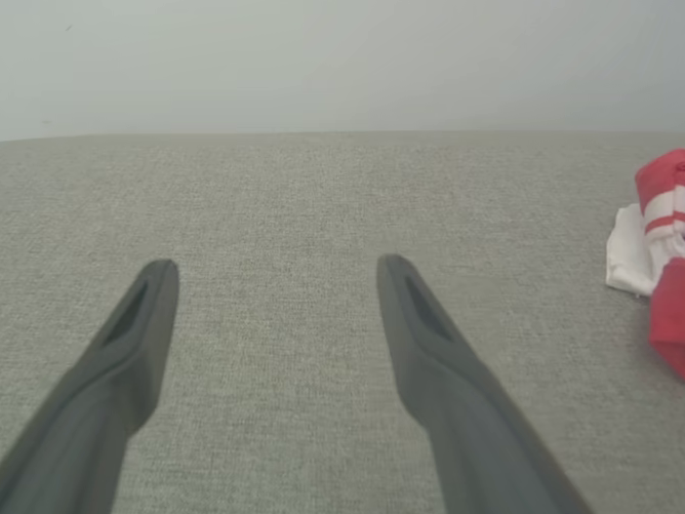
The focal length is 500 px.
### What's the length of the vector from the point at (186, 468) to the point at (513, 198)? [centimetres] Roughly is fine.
Around 23 cm.

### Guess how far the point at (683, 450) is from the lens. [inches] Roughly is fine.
I'd estimate 7 in.

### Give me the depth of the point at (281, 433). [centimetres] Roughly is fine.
I'd estimate 18 cm.

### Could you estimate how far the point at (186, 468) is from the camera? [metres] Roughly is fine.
Close to 0.17 m.

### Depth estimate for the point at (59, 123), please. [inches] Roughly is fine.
Somewhere near 23 in.

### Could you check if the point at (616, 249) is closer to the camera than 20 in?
Yes.

